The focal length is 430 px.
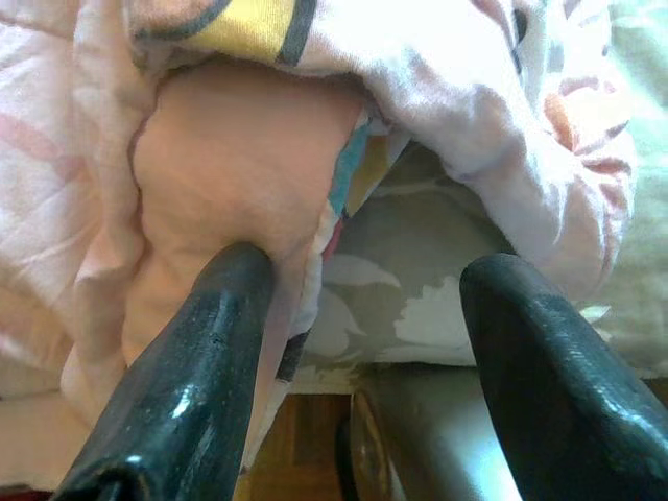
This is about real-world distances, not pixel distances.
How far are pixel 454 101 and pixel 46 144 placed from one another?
0.131 meters

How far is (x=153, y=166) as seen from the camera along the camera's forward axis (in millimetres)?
96

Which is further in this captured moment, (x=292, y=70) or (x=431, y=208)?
(x=431, y=208)

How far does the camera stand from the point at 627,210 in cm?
16.3

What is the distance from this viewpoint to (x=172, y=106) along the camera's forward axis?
96mm

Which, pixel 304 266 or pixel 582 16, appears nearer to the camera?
pixel 304 266

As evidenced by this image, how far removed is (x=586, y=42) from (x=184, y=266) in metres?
0.178

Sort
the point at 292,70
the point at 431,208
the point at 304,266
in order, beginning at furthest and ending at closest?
the point at 431,208 → the point at 304,266 → the point at 292,70

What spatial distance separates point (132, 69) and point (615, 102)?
0.563ft

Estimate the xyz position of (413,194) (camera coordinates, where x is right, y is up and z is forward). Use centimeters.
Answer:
(3.1, 2.3, 17.0)

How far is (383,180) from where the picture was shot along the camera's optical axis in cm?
16.7

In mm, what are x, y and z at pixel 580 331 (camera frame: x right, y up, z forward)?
(39, -13, 67)

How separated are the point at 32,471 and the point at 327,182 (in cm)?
19.7

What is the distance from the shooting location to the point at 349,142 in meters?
0.096

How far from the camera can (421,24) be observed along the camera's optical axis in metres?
0.090

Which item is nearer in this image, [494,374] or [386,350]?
[494,374]

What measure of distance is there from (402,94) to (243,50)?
1.28 inches

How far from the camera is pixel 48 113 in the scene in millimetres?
141

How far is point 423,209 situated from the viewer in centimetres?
17.2

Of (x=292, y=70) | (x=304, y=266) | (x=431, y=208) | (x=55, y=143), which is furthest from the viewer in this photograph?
(x=431, y=208)

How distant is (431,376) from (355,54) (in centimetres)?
18.5

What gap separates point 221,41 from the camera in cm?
7.8

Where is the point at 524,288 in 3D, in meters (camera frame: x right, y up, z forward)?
(0.035, -0.007, 0.079)
